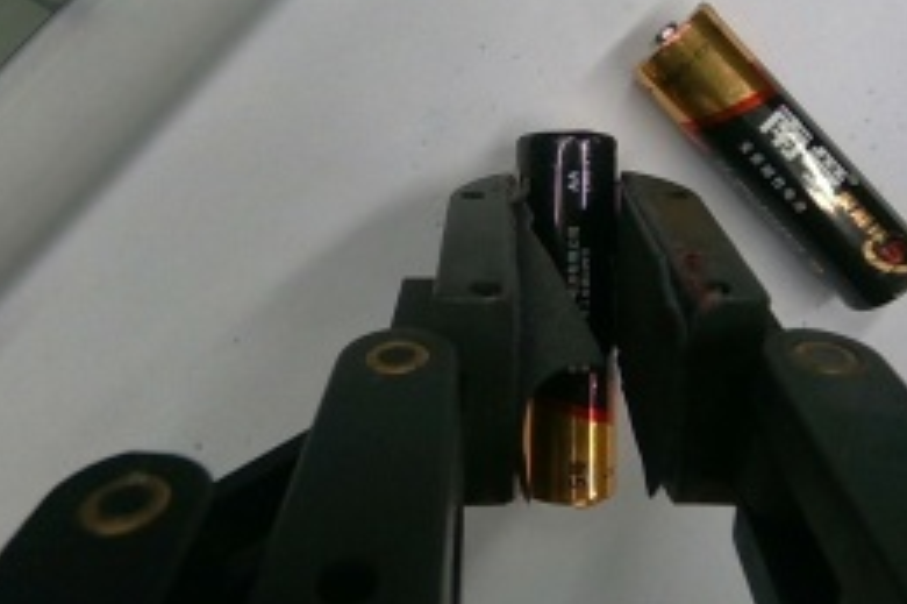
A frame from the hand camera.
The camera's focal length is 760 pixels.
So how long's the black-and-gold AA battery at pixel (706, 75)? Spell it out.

five centimetres

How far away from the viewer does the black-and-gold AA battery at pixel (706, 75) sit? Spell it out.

ten centimetres

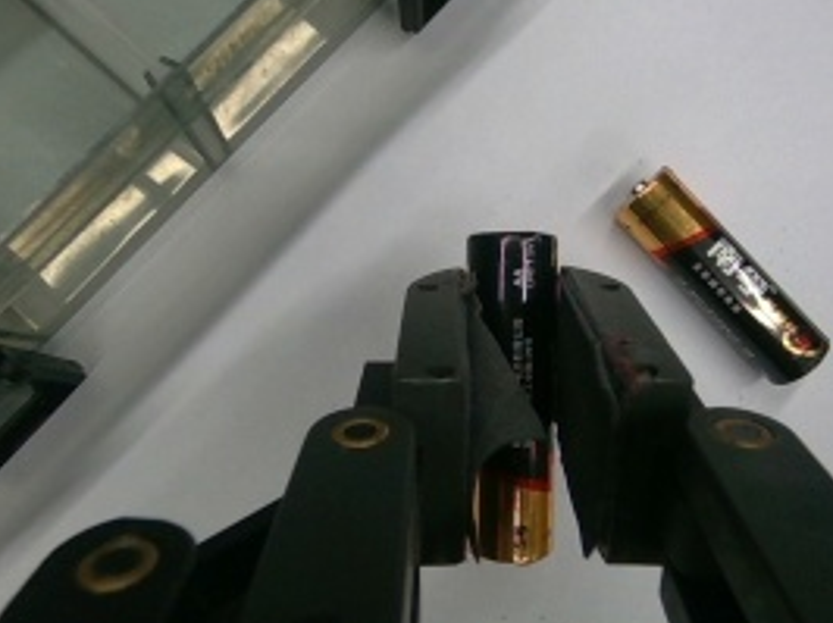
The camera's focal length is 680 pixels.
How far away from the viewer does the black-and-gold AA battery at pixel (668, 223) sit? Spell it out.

thirteen centimetres

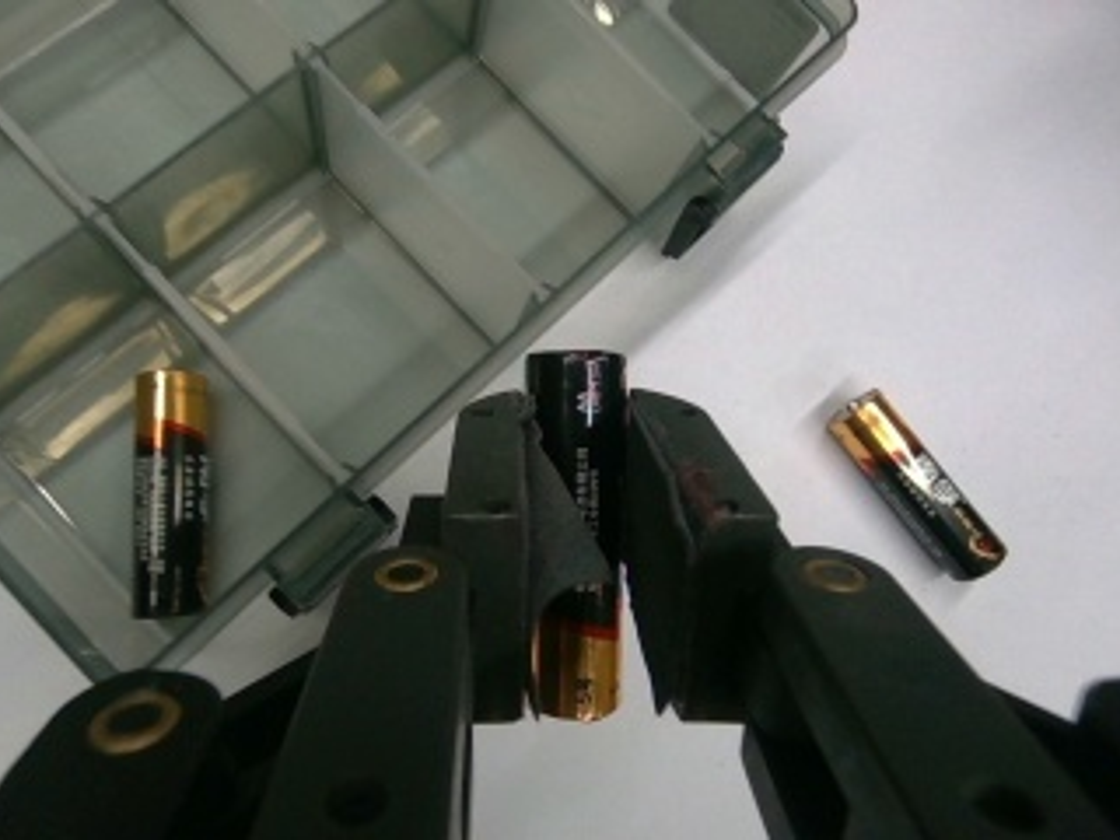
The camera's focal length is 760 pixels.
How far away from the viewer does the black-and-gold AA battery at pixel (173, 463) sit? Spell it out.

fifteen centimetres

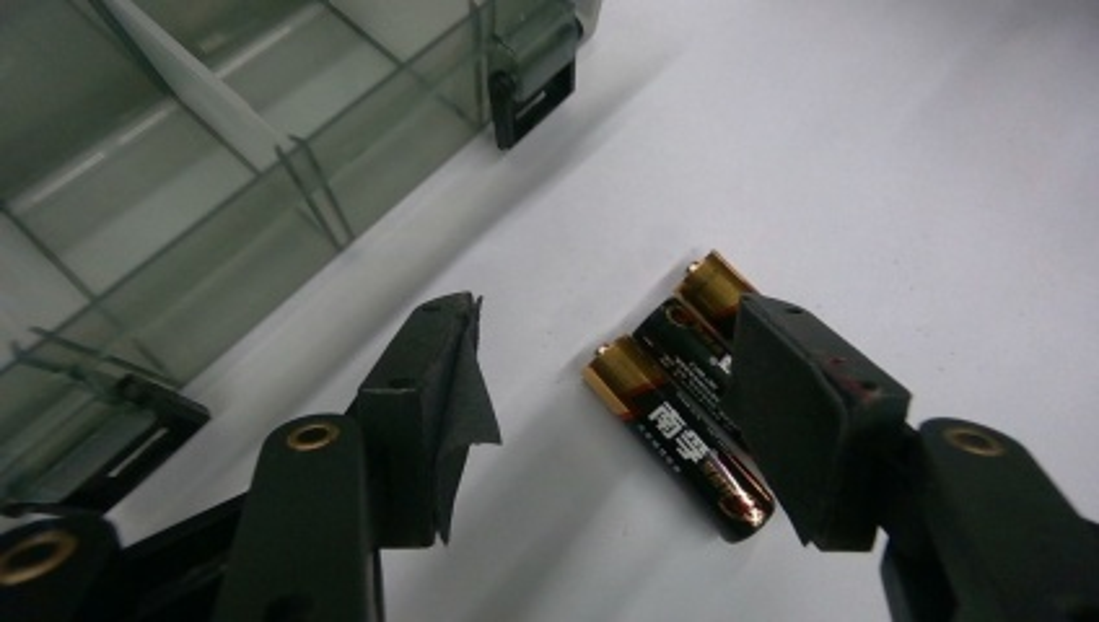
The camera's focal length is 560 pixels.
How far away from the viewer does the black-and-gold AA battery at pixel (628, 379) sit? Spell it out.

twelve centimetres

